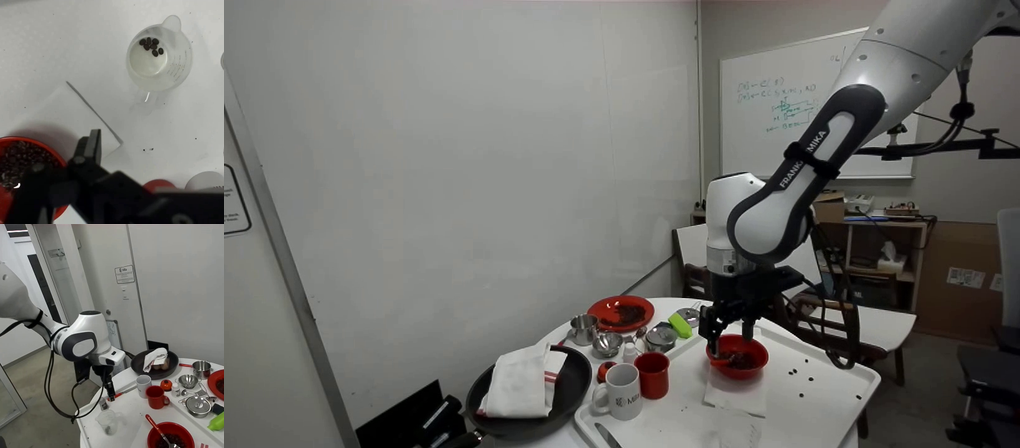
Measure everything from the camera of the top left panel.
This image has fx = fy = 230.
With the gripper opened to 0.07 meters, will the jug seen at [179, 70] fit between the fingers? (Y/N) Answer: N
